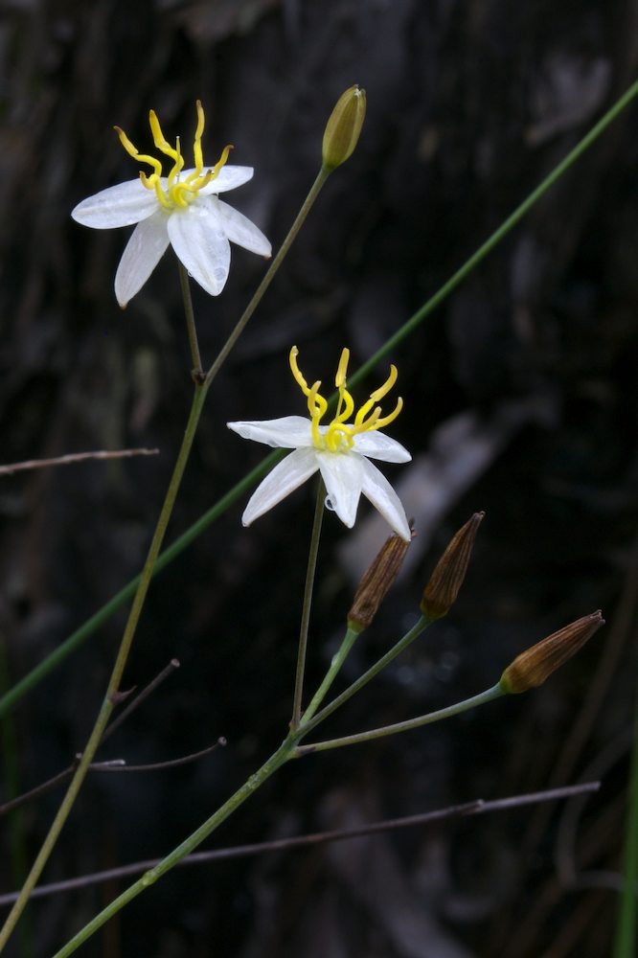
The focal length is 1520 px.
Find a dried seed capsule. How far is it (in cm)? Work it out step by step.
Pixel: (548, 654)
Edges: (502, 689), (602, 615)
Size in pixels = sqrt((602 - 502)^2 + (689 - 615)^2) = 124 px
Real size: about 1.2 cm
Distance from the camera = focal length * real size / size in pixels = 1520 * 1.2 / 124 = 14.7 cm
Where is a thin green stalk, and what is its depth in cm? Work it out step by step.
Pixel: (307, 603)
Edges: (294, 727), (321, 480)
Size in pixels = sqrt((321 - 294)^2 + (727 - 480)^2) = 248 px
Real size: about 2.4 cm
Distance from the camera = focal length * real size / size in pixels = 1520 * 2.4 / 248 = 14.7 cm
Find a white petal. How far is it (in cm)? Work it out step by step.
Pixel: (141, 256)
Edges: (119, 303), (163, 211)
Size in pixels = sqrt((163 - 119)^2 + (303 - 211)^2) = 102 px
Real size: about 1.0 cm
Distance from the camera = focal length * real size / size in pixels = 1520 * 1.0 / 102 = 14.9 cm
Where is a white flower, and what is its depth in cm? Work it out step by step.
Pixel: (174, 216)
Edges: (75, 210), (261, 231)
Size in pixels = sqrt((261 - 75)^2 + (231 - 210)^2) = 187 px
Real size: about 1.9 cm
Distance from the camera = focal length * real size / size in pixels = 1520 * 1.9 / 187 = 15.4 cm
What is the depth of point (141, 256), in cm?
15.0
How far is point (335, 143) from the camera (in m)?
0.153
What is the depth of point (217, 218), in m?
0.152
